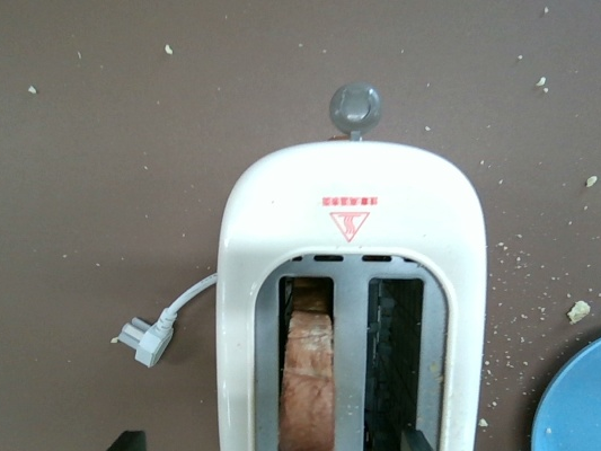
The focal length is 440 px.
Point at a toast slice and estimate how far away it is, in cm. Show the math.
Location: (308, 417)
Edges: (280, 413), (334, 413)
Size in pixels = 334 − 280 = 54 px
Physical size ≈ 1.8 cm
Depth = focal length × physical size ÷ size in pixels = 440 × 1.8 ÷ 54 = 14.7 cm
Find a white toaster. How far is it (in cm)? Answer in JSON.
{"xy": [351, 247], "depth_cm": 19.5}
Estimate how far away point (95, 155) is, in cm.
35.2
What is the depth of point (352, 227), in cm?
19.3
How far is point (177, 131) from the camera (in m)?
0.347
